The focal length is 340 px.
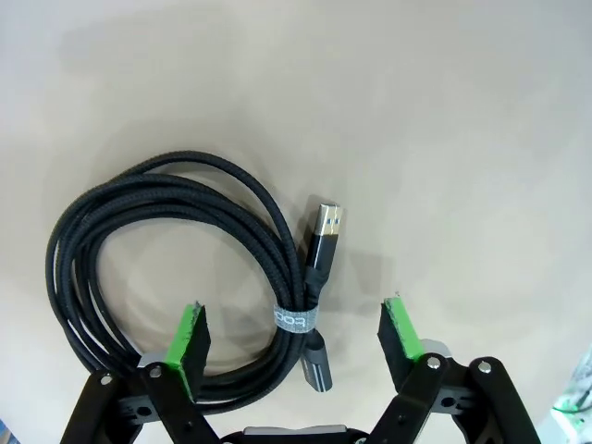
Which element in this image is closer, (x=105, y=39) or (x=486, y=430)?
(x=486, y=430)

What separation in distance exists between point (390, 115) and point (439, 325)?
114 millimetres

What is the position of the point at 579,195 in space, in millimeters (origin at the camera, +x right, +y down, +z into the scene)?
(159, -18, 139)

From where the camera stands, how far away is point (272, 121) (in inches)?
5.09

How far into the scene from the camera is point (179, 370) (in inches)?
4.06

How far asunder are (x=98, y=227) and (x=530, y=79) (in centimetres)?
21.1

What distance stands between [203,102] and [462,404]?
0.485 ft

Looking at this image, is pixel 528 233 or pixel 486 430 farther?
pixel 528 233

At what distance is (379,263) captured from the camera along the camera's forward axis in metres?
0.15

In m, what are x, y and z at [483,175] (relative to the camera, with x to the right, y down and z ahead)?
(0.086, -0.024, 0.136)

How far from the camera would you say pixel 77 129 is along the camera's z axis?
0.420 feet

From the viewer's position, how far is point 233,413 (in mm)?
192

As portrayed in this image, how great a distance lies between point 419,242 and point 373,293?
33 mm

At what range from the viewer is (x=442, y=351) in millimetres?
107

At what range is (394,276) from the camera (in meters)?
0.15

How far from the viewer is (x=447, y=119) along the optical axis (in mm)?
128

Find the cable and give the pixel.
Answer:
(177, 268)

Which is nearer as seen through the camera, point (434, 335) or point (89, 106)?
point (89, 106)

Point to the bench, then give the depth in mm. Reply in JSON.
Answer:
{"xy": [444, 111], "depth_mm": 127}
